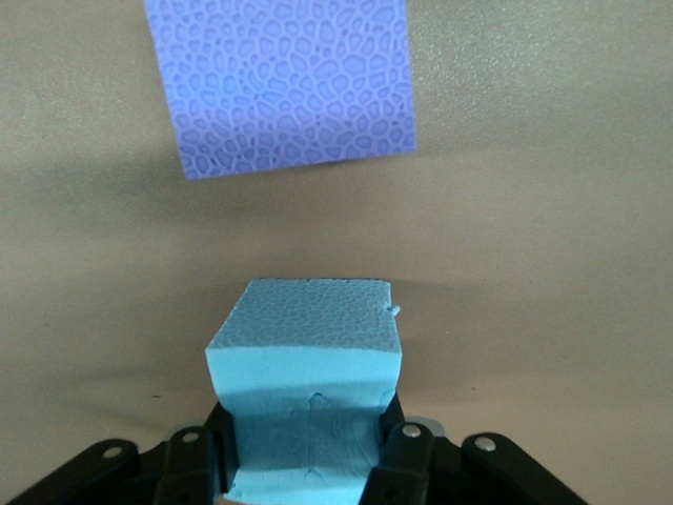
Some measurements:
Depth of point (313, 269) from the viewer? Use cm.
About 17.5 centimetres.
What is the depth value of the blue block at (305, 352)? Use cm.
About 11.6 centimetres.
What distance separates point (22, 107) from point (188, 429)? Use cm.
About 14.1 centimetres.
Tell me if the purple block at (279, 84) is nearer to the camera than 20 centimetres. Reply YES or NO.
YES.
